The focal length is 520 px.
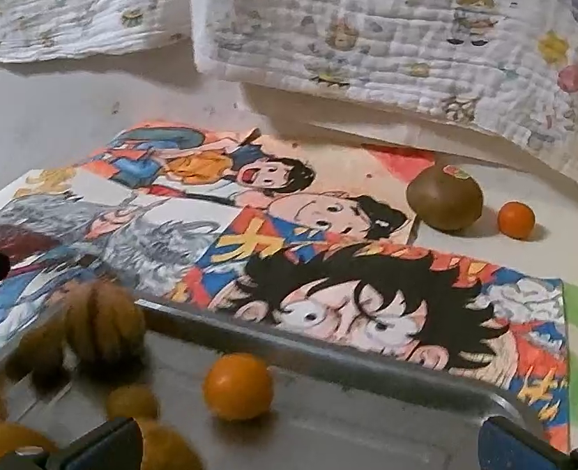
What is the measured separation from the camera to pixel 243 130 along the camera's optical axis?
599mm

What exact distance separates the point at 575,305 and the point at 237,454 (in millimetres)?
263

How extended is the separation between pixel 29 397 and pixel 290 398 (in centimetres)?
15.3

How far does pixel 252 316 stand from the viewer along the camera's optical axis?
33.5 cm

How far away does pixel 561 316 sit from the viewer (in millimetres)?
317

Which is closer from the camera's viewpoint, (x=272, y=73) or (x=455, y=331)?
(x=455, y=331)

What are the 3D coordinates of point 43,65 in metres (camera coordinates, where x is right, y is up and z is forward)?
(-0.358, 0.255, 0.677)

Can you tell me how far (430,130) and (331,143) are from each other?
0.366 feet

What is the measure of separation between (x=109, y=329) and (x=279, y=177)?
28.5 centimetres

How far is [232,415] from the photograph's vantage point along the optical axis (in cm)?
24.4

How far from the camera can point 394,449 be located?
0.24 metres

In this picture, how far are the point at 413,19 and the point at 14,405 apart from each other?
0.44 meters

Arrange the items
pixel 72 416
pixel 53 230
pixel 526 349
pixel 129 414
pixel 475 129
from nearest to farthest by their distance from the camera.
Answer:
pixel 129 414
pixel 72 416
pixel 526 349
pixel 53 230
pixel 475 129

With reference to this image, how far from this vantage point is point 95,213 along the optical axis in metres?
0.46

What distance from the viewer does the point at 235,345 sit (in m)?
0.30

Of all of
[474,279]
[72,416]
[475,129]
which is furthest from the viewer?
[475,129]

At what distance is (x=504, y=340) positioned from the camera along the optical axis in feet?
1.01

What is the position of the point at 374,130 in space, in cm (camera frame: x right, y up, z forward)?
(8.5, 10.7, 51.5)

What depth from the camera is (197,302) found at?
1.140ft

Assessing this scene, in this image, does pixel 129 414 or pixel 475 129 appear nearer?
pixel 129 414

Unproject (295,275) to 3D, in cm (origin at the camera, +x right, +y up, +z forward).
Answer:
(0.4, -2.9, 37.6)

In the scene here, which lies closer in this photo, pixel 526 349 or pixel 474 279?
pixel 526 349

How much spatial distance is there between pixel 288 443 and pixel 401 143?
0.35 meters
